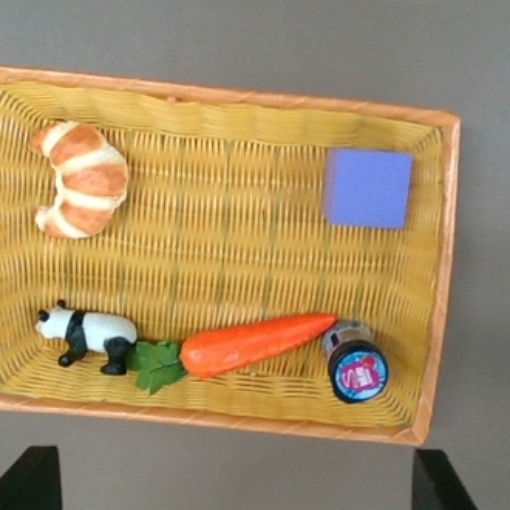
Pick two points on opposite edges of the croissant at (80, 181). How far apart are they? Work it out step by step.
True size ~ 9.6 cm
Opposite edges: (75, 122), (85, 237)
Size in pixels = sqrt((85 - 75)**2 + (237 - 122)**2) = 115 px
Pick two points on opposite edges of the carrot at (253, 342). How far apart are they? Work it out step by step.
True size ~ 14.2 cm
Opposite edges: (180, 361), (335, 322)
Size in pixels = sqrt((335 - 180)**2 + (361 - 322)**2) = 160 px
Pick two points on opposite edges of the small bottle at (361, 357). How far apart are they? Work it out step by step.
True size ~ 4.5 cm
Opposite edges: (327, 368), (381, 352)
Size in pixels = sqrt((381 - 327)**2 + (368 - 352)**2) = 56 px
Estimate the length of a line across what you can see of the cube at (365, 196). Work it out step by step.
True size ~ 6.1 cm
Opposite edges: (363, 226), (370, 149)
Size in pixels = sqrt((370 - 363)**2 + (226 - 149)**2) = 77 px
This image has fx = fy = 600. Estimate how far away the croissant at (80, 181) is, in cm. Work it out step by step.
Distance = focal length * true size / size in pixels = 600 * 9.6 / 115 = 50.1 cm
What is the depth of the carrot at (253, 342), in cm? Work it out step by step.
Distance = focal length * true size / size in pixels = 600 * 14.2 / 160 = 53.2 cm
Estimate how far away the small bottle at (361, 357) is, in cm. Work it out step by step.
Distance = focal length * true size / size in pixels = 600 * 4.5 / 56 = 48.2 cm
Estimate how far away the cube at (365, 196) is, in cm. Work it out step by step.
Distance = focal length * true size / size in pixels = 600 * 6.1 / 77 = 47.5 cm
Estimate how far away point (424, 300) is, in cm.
51.2
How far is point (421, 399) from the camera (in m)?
0.51
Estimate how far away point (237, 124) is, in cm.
50.6
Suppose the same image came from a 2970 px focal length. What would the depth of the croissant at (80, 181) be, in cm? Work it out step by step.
Distance = focal length * true size / size in pixels = 2970 * 9.6 / 115 = 247.9 cm
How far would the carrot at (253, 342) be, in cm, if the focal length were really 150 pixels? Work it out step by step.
Distance = focal length * true size / size in pixels = 150 * 14.2 / 160 = 13.3 cm
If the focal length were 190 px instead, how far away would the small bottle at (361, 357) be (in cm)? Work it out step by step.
Distance = focal length * true size / size in pixels = 190 * 4.5 / 56 = 15.3 cm
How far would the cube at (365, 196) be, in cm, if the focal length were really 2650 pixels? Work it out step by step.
Distance = focal length * true size / size in pixels = 2650 * 6.1 / 77 = 209.9 cm
